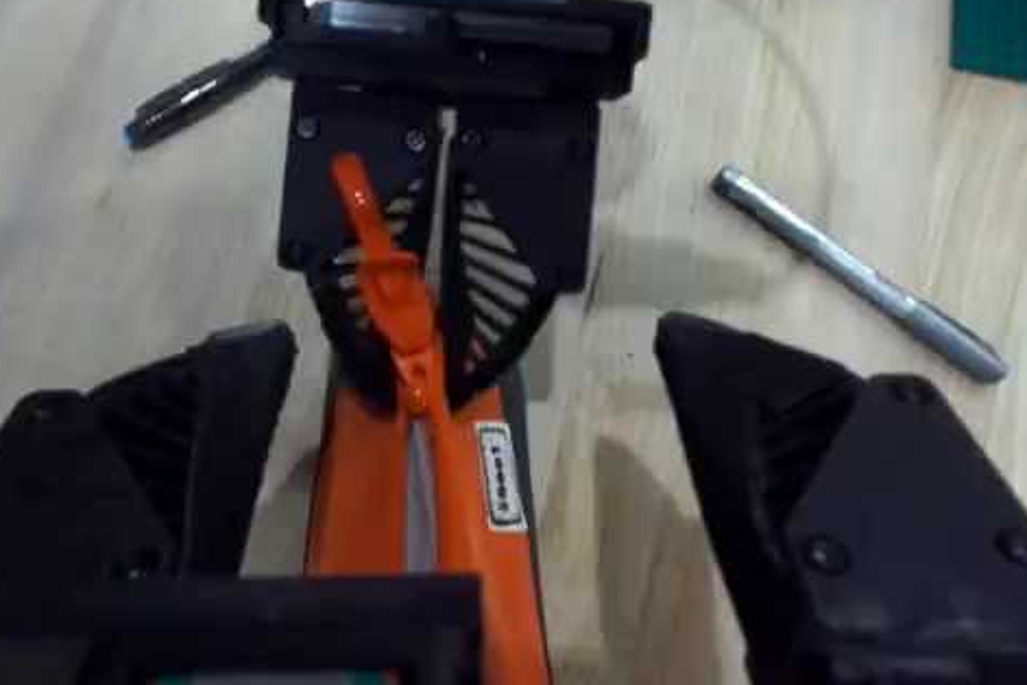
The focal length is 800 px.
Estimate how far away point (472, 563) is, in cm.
22.3
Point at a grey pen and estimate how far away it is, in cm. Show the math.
Pixel: (858, 273)
Edge pixels: (713, 178), (1005, 378)
Span in the image = sqrt((1005 - 713)^2 + (378 - 178)^2) = 354 px
Physical span ≈ 14.2 cm
Depth = focal length * physical span / span in the image = 800 * 14.2 / 354 = 32.1 cm
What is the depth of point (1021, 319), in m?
0.343
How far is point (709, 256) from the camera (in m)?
0.345
